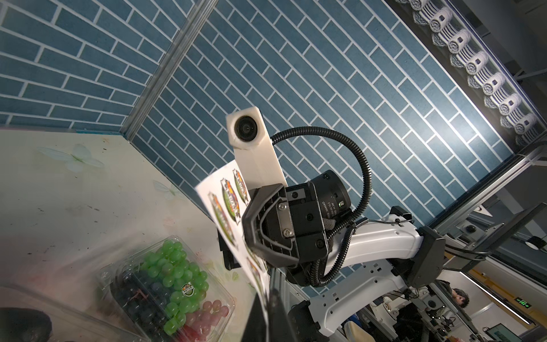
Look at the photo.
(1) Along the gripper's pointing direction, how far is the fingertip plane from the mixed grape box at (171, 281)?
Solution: Approximately 15.5 cm.
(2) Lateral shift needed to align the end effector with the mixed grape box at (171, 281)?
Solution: 16.0 cm to the left, approximately.
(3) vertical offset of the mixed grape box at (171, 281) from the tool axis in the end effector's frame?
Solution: Move the gripper 19.3 cm down.
